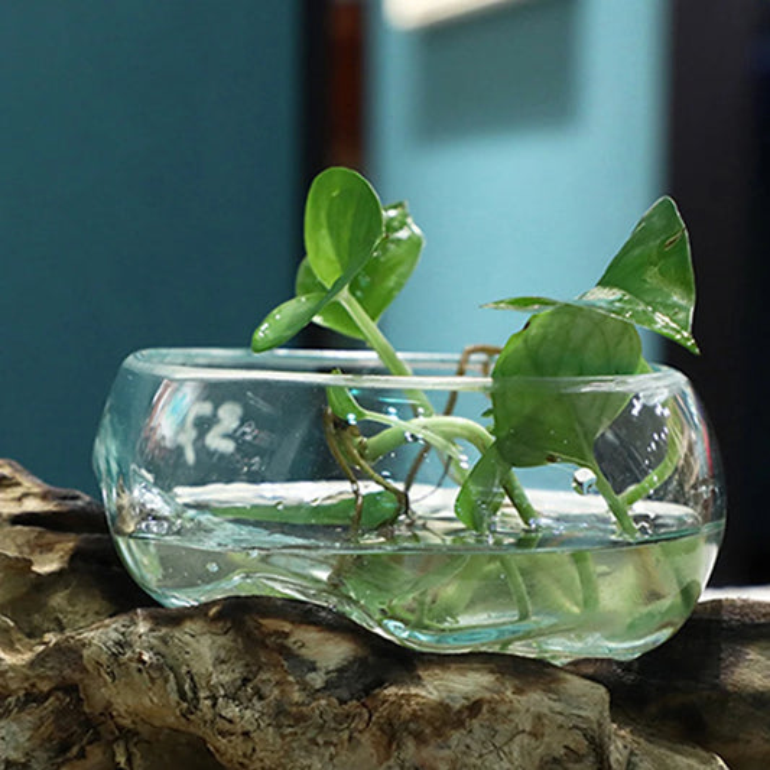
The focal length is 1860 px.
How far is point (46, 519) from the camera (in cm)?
61.3
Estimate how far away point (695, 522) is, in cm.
54.8
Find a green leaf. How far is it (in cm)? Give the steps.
Location: (640, 280)
Edges: (487, 306), (691, 262)
Span in the image = √((691 - 487)² + (306 - 262)²) = 209 px
Actual span ≈ 5.8 cm
Depth = focal length × actual span / span in the image = 1860 × 5.8 / 209 = 51.6 cm
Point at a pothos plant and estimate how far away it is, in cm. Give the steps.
Location: (533, 354)
Edges: (269, 315), (694, 350)
Span in the image = √((694 - 269)² + (350 - 315)²) = 426 px
Actual span ≈ 12.2 cm
Depth = focal length × actual span / span in the image = 1860 × 12.2 / 426 = 53.3 cm
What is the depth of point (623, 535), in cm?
53.1
